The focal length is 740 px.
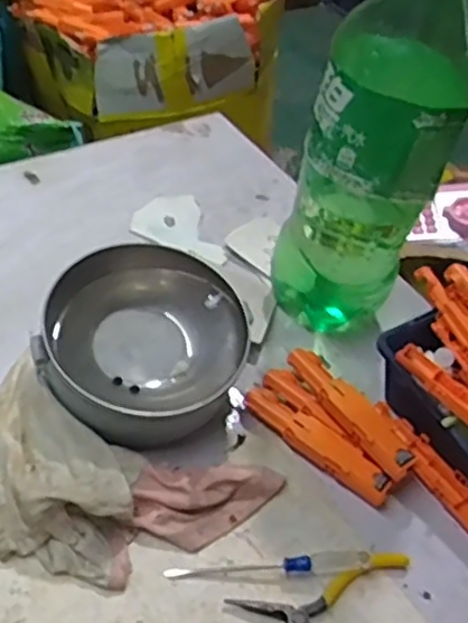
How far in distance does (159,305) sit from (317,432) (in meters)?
0.146

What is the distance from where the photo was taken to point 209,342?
538 millimetres

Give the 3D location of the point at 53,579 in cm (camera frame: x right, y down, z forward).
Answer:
(-11.0, 16.2, 45.0)

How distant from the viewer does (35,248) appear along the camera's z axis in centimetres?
65.4

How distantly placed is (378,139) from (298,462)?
23.1 cm

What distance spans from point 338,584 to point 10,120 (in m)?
0.571

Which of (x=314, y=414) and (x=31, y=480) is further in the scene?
(x=314, y=414)

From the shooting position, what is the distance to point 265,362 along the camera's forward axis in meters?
0.584

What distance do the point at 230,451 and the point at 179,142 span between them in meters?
0.384

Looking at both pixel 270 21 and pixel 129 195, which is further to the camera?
pixel 270 21

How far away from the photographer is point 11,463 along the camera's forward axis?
0.481 m

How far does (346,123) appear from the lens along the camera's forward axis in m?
0.487

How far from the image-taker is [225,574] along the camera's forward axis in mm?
468

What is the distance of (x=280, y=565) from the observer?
1.561 feet

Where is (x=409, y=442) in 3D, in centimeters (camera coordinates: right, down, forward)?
(12.9, 9.6, 55.8)

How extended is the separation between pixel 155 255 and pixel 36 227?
0.175 m

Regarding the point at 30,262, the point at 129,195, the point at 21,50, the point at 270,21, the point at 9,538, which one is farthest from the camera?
the point at 21,50

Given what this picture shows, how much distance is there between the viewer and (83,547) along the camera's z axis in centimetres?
46.1

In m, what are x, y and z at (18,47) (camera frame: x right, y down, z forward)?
(-0.360, -0.441, 1.195)

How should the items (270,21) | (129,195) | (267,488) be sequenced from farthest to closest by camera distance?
1. (270,21)
2. (129,195)
3. (267,488)

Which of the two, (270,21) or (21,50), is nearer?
(270,21)

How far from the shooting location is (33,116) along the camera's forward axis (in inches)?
30.54

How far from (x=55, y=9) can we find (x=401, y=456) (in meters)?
0.756
